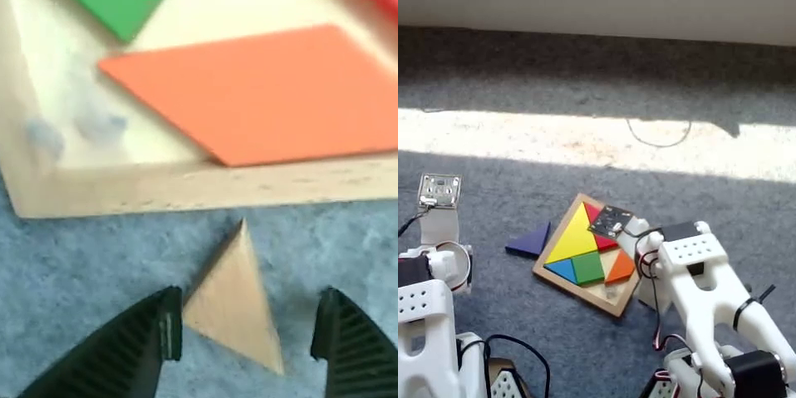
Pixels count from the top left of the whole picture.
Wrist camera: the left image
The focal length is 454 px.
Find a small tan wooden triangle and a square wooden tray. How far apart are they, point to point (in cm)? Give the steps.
Small tan wooden triangle: at (234, 309), depth ≈ 12.0 cm
Square wooden tray: at (280, 184), depth ≈ 10.0 cm
Gap in the image plane ≈ 3.3 cm
Depth gap = 12.0 - 10.0 = 2.0 cm
Straight-line distance = √(gap in the image plane² + depth gap²) = √(3.3² + 2.0²) = 3.9 cm
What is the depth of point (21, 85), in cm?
10.0
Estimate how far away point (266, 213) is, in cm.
11.3
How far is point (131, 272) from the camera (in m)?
0.12
